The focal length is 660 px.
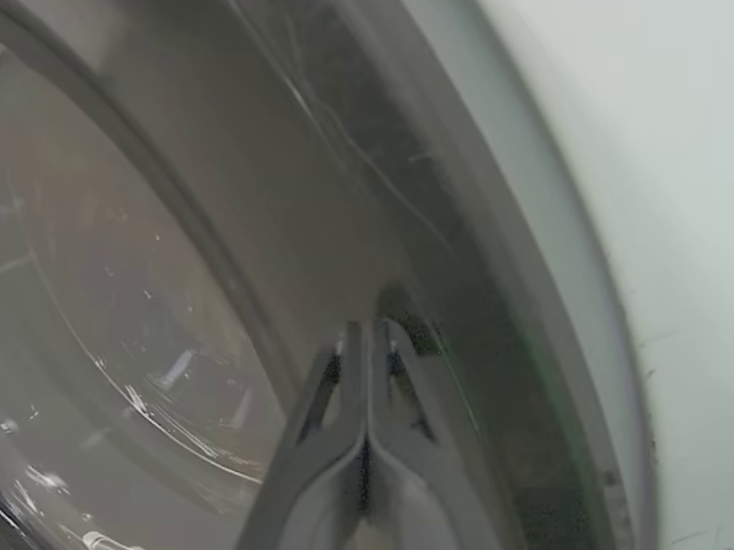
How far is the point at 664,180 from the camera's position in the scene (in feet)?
0.378

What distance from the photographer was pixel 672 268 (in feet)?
0.401

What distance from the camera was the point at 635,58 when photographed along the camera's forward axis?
0.351 ft

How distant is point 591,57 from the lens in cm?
11.1

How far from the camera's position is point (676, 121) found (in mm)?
109

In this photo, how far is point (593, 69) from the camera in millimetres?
111
